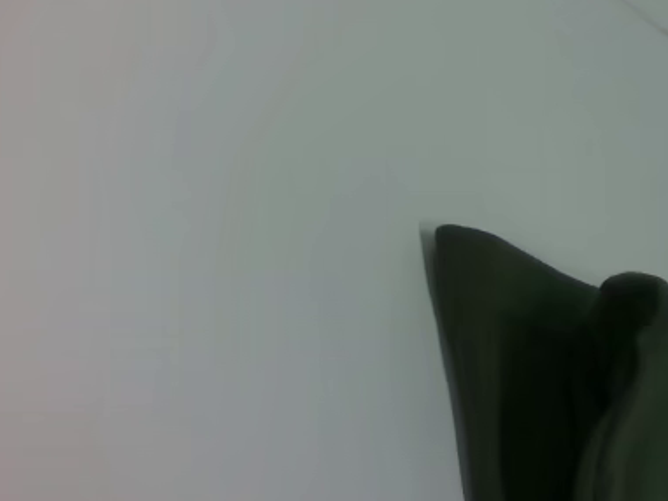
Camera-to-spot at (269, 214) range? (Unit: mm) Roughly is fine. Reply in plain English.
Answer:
In this image, the depth of the spot at (269, 214) is roughly 231 mm.
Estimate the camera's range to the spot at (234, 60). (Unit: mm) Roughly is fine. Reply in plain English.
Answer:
In camera coordinates, the spot at (234, 60) has a depth of 248 mm.
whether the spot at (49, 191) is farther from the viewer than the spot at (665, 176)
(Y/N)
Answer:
N
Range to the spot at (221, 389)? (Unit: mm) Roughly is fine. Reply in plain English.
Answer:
In this image, the depth of the spot at (221, 389) is roughly 202 mm.
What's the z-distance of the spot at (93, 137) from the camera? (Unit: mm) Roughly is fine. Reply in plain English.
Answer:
The spot at (93, 137) appears at a camera distance of 213 mm.
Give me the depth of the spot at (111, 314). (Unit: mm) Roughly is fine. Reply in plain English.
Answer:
The camera is separated from the spot at (111, 314) by 196 mm.
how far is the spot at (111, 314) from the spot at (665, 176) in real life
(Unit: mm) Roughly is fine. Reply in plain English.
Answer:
Going straight from the spot at (665, 176) to the spot at (111, 314) covers 213 mm.
